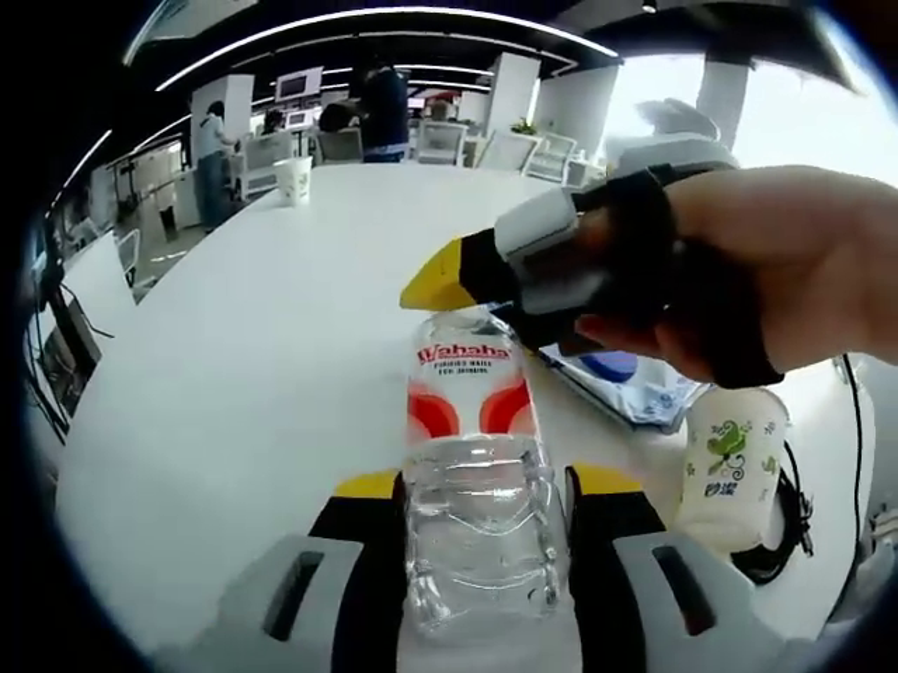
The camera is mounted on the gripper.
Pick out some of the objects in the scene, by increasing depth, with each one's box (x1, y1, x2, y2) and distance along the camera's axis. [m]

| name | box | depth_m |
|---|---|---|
| blue and white plastic packet | [537, 345, 709, 433] | 0.184 |
| white paper cup | [274, 157, 311, 206] | 0.363 |
| white office chair | [314, 128, 363, 165] | 1.577 |
| white office chair | [240, 130, 295, 200] | 1.586 |
| white office chair | [476, 130, 542, 172] | 1.661 |
| white office chair | [415, 122, 467, 165] | 2.393 |
| white office chair | [526, 133, 577, 184] | 2.615 |

